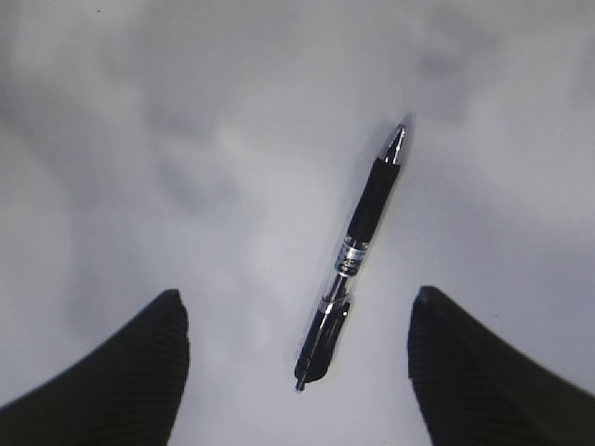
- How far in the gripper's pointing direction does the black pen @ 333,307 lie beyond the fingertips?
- 7.8 cm
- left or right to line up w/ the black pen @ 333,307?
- Right
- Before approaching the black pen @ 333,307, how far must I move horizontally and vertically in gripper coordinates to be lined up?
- Right: 2.0 cm, then down: 6.1 cm
